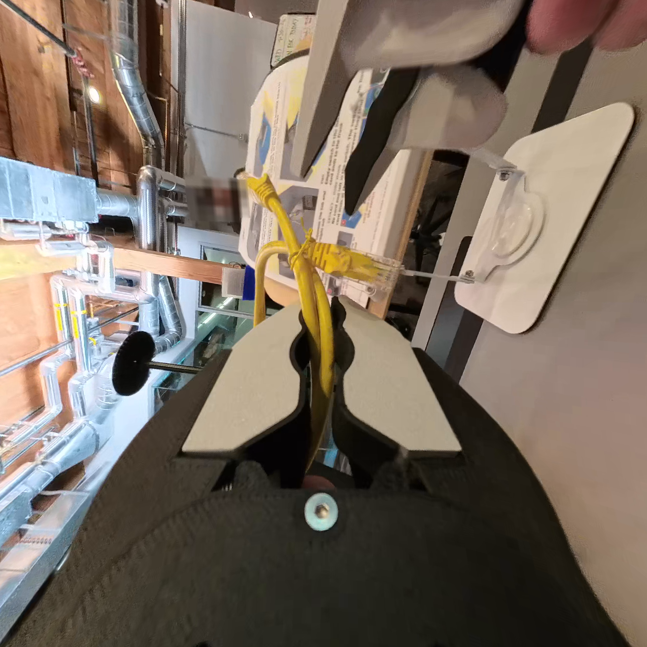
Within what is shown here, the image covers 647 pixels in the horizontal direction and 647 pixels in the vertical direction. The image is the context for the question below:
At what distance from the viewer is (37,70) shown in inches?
81.81

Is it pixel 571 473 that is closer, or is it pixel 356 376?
pixel 356 376

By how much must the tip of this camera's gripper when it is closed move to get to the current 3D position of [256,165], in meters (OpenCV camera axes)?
(-0.114, -0.256, 0.317)

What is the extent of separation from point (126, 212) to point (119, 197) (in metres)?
0.171

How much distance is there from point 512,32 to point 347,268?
113 millimetres

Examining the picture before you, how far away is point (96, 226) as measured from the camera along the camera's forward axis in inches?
110.17

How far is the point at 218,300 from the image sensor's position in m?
4.392

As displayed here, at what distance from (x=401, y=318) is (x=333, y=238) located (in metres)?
2.247

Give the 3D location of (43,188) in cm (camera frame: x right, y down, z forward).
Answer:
(-172.2, -83.0, 167.3)

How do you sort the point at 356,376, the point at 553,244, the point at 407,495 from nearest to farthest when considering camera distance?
the point at 407,495 → the point at 356,376 → the point at 553,244

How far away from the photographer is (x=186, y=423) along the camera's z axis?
6.9 centimetres

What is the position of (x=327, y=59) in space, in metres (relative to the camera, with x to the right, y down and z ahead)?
(0.001, -0.087, 0.090)

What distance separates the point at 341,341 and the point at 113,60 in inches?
142.06

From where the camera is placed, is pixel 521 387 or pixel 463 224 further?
pixel 463 224

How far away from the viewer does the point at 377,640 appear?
0.036 meters

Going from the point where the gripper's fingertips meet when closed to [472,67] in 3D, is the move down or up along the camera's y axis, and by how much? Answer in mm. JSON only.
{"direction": "up", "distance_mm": 98}

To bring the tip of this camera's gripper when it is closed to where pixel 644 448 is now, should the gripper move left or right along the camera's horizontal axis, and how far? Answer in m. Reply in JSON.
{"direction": "right", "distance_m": 0.227}

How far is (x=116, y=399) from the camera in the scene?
2810 mm

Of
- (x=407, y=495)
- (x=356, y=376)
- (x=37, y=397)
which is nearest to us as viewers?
(x=407, y=495)

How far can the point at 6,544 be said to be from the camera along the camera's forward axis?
2397mm

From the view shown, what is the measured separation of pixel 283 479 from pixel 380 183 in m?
0.288

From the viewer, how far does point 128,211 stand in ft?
8.531

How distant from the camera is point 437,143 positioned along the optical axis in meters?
0.128

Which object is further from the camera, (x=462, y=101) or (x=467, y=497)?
(x=462, y=101)

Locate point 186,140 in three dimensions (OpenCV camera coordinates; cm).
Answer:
(-194.8, -260.7, 387.0)

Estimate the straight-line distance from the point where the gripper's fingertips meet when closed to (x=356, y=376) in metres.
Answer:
0.066

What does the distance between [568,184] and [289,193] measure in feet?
1.042
